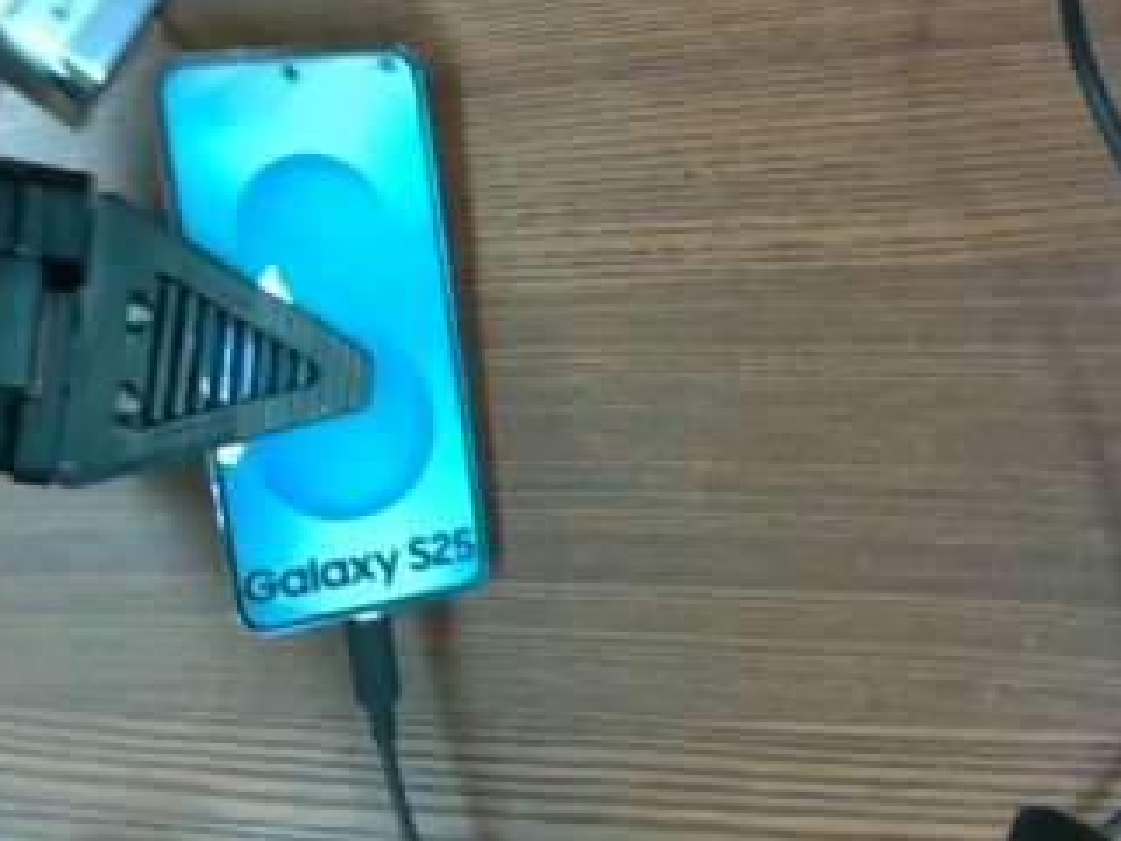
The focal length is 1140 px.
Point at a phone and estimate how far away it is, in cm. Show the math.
Position in the image: (295, 127)
Edge pixels: (284, 54), (362, 614)
Span in pixels = √((362 - 284)² + (614 - 54)²) = 565 px
Actual span ≈ 14.7 cm
Distance from the camera = focal length · actual span / span in pixels = 1140 · 14.7 / 565 = 29.7 cm
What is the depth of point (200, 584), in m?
0.343
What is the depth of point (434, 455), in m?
0.301
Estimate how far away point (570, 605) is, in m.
0.312
